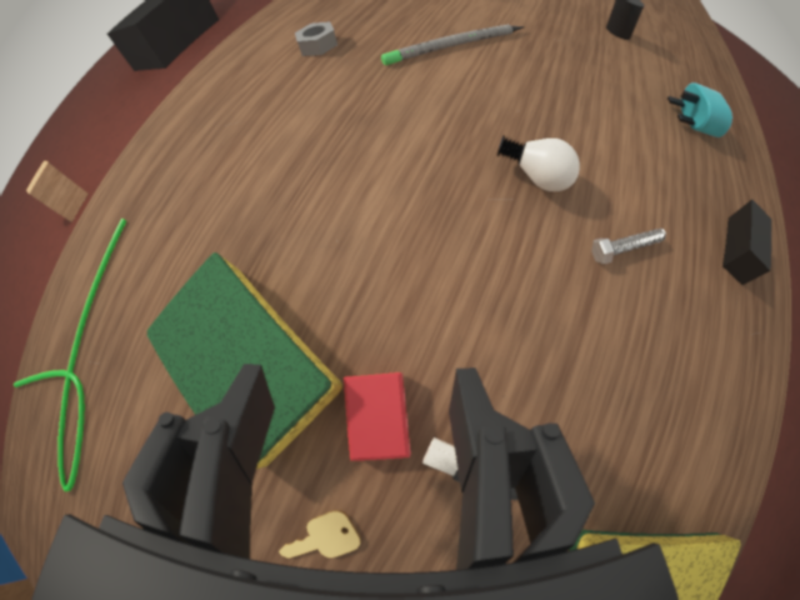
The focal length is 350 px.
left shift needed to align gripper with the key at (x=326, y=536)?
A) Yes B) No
A
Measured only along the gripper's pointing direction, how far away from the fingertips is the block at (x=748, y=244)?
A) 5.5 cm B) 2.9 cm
A
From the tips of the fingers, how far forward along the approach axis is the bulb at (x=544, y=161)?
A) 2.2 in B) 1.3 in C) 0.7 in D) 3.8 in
D
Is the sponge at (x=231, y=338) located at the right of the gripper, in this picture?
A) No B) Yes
A
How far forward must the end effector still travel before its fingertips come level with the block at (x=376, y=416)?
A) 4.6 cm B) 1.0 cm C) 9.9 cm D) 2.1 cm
D
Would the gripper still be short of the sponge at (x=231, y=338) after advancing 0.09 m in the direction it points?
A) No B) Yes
A
